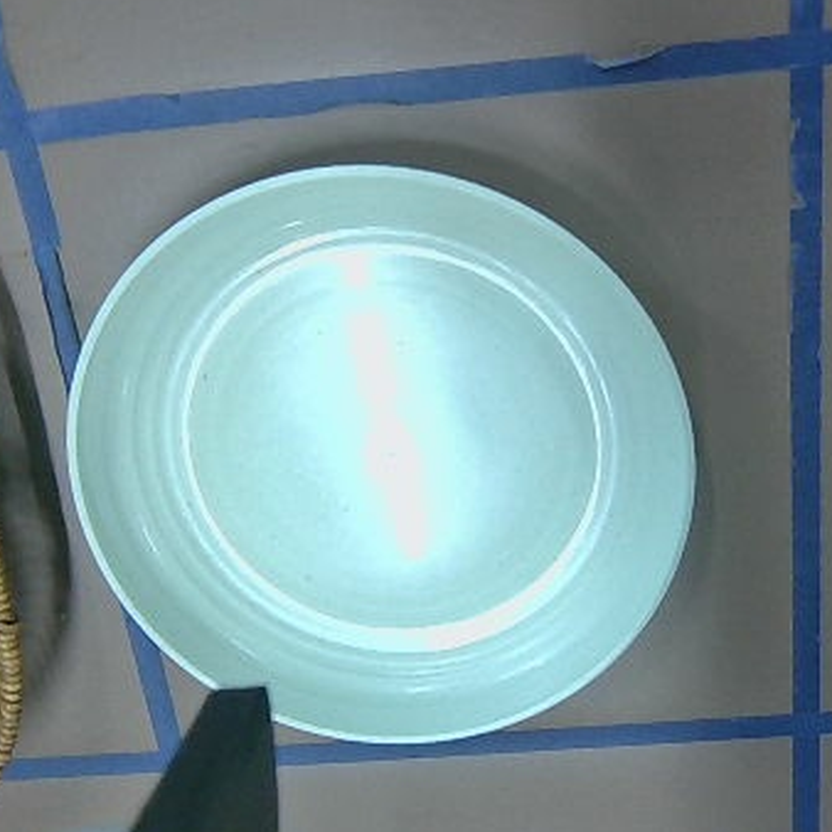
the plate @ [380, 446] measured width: 20 centimetres.
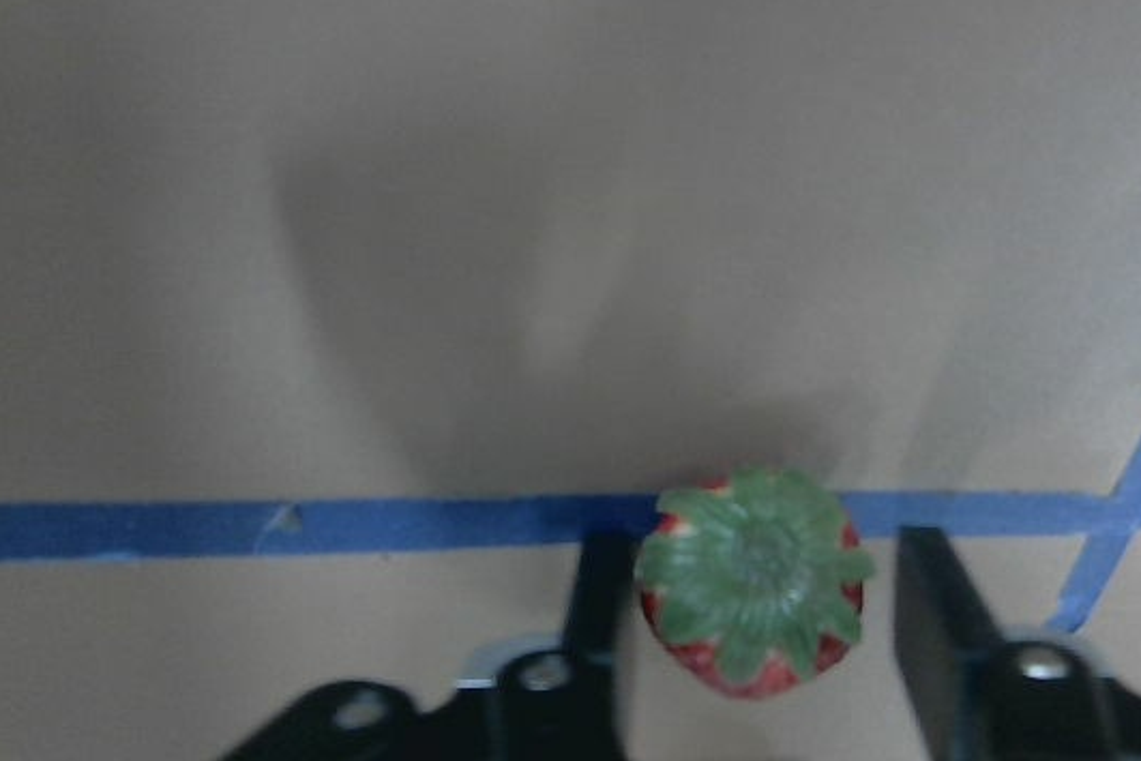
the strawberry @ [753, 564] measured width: 3 centimetres.
